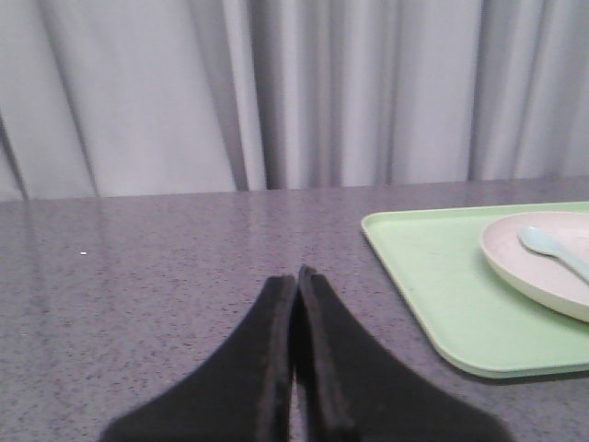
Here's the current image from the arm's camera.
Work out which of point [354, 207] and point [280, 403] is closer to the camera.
point [280, 403]
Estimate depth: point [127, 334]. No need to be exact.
approx. 35cm
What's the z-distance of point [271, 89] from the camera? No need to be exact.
approx. 64cm
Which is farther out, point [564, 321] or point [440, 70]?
point [440, 70]
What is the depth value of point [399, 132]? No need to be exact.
approx. 68cm
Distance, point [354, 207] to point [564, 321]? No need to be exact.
approx. 29cm
